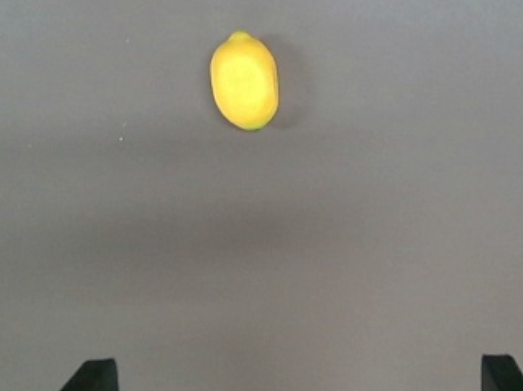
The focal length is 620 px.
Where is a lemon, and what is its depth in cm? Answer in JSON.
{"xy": [244, 69], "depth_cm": 54.4}
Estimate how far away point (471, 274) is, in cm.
63.9
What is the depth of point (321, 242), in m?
0.634
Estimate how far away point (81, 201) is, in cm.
62.9
